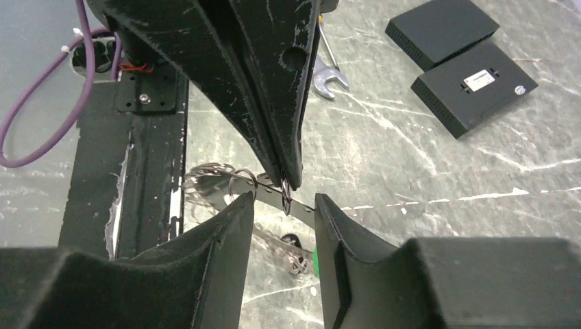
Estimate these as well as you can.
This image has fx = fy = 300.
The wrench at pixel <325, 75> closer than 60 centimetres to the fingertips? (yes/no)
Yes

